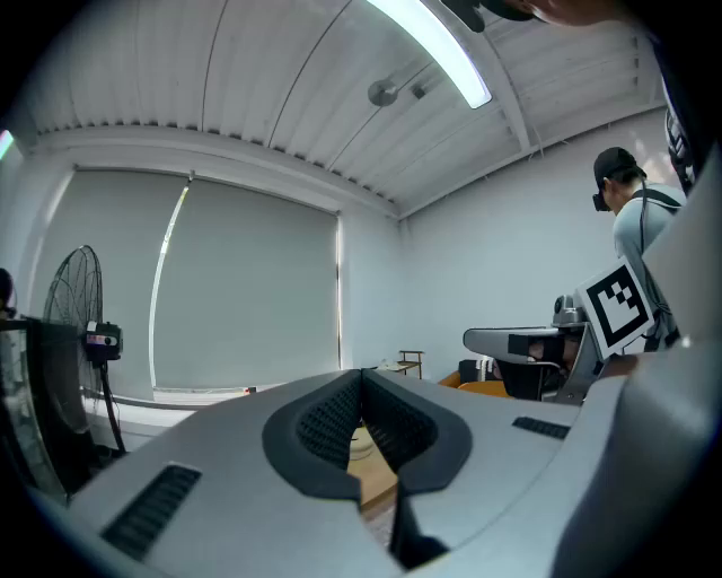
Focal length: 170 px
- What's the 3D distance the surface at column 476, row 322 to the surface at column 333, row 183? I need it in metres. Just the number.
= 2.63
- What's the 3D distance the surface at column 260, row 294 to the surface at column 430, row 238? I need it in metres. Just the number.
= 2.51
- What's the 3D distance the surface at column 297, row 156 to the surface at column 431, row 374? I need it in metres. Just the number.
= 3.50
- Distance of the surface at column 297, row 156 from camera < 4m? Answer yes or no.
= yes
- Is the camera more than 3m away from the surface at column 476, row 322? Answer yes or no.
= no
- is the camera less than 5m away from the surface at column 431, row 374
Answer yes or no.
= yes
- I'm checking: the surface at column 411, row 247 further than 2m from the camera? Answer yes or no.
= yes
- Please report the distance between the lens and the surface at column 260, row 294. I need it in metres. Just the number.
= 1.59
